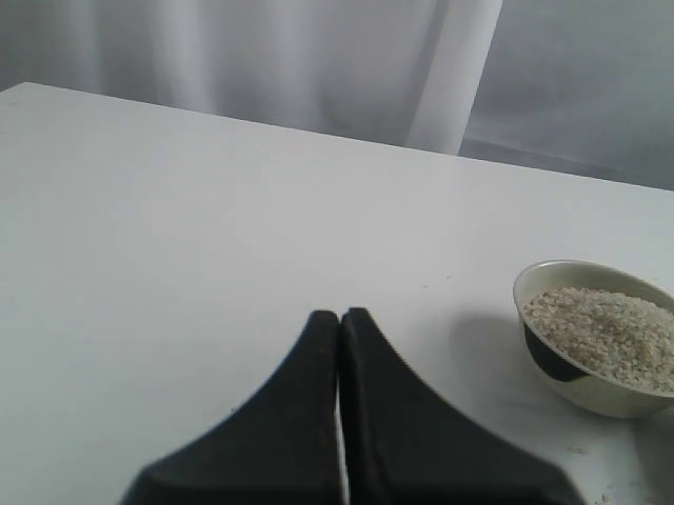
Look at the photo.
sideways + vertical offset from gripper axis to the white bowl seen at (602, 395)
15.1cm to the right, 12.2cm down.
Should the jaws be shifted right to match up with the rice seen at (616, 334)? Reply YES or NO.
YES.
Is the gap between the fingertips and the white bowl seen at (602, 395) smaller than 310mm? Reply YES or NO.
YES.
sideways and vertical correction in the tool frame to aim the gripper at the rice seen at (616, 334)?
18.0cm to the right, 11.1cm down.
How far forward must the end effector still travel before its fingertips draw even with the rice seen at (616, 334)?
19.3cm.
